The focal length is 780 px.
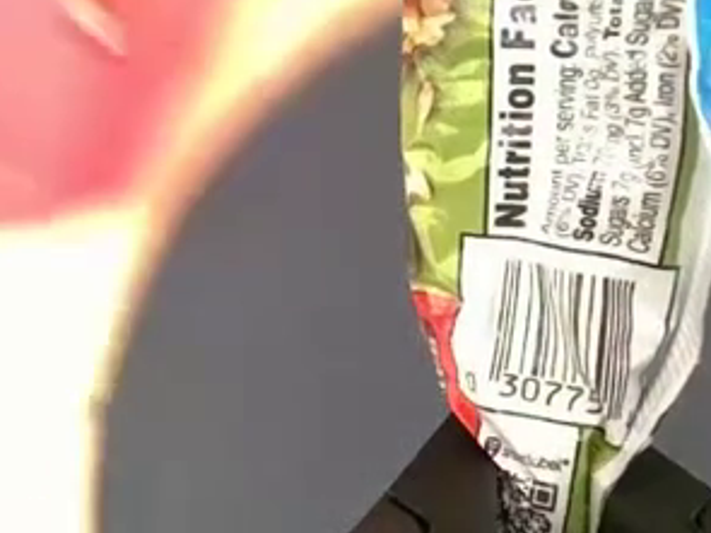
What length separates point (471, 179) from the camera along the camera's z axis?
8.4cm

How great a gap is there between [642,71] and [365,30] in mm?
172

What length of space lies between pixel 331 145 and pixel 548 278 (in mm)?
169

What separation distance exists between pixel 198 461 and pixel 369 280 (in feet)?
0.267

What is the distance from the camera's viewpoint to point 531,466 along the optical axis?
0.271 ft

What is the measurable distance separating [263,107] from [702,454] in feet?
0.575

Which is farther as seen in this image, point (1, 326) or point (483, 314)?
point (1, 326)

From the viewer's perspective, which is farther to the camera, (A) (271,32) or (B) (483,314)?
(A) (271,32)

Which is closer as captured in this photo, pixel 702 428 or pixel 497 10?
pixel 497 10

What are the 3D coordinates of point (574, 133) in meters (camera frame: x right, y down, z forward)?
(0.023, -0.014, 0.081)

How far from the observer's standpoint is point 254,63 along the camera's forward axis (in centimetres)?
24.8

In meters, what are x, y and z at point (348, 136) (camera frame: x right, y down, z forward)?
(-0.002, -0.040, 0.244)

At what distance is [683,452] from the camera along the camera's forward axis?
9.24 inches

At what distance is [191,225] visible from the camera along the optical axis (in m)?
0.254

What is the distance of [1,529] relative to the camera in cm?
27.0

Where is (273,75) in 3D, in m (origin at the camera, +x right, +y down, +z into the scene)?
(-0.024, -0.059, 0.247)

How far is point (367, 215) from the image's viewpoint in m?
0.244

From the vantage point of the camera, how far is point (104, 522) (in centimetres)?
26.5

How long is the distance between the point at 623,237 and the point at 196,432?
7.93 inches

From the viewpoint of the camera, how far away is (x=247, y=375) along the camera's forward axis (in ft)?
0.832

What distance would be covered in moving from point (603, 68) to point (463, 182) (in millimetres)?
19
